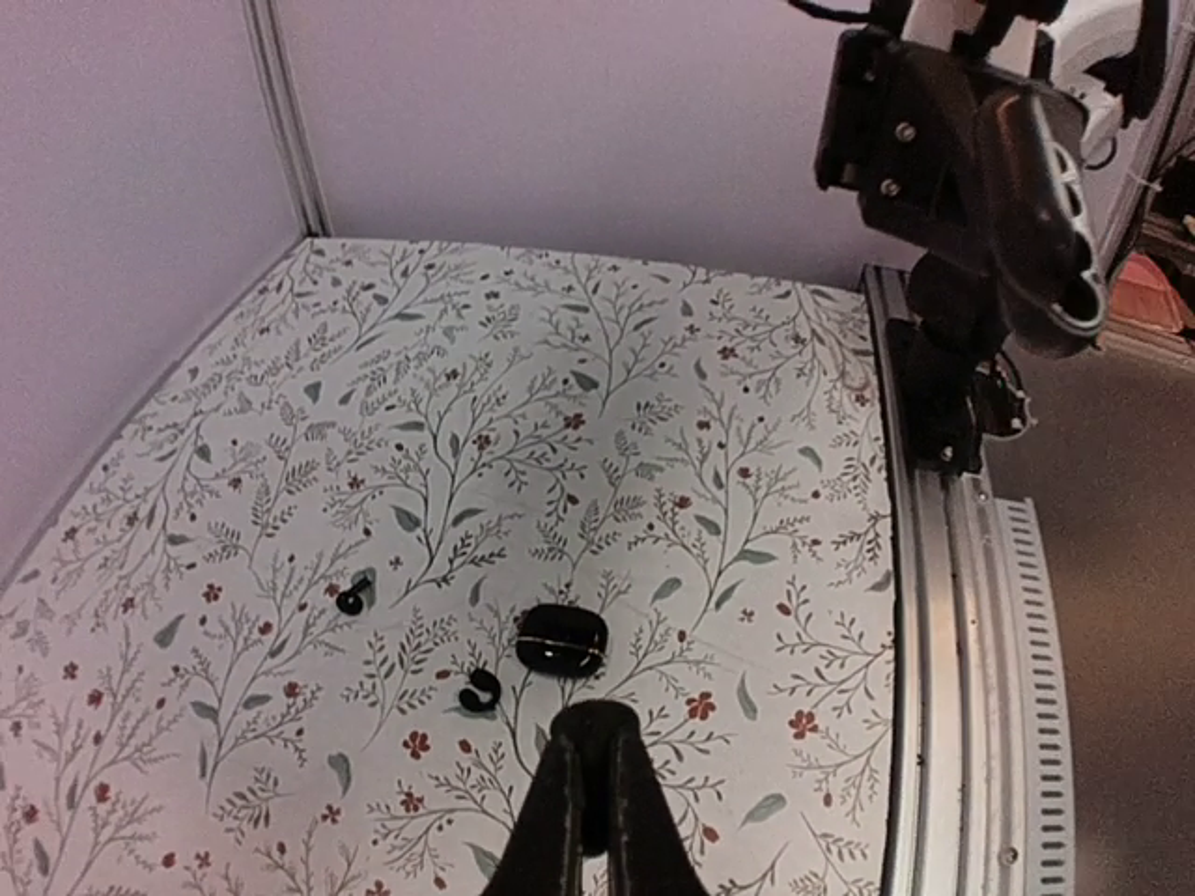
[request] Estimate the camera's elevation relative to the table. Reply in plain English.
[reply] It's 363 millimeters up.
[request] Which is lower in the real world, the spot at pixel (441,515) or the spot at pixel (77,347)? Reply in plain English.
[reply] It's the spot at pixel (441,515).
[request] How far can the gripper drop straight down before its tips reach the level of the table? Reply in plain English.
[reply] I'd estimate 260 millimeters.
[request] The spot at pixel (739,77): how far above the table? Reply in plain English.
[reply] Its height is 203 millimeters.
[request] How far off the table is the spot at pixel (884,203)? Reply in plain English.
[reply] Its height is 276 millimeters.
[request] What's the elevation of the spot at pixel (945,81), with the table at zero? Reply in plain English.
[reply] It's 324 millimeters up.
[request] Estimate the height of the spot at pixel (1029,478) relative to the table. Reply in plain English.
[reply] Its height is 0 millimeters.
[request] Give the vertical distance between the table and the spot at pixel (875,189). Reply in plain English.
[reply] Its height is 279 millimeters.
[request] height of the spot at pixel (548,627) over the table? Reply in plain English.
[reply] Its height is 21 millimeters.
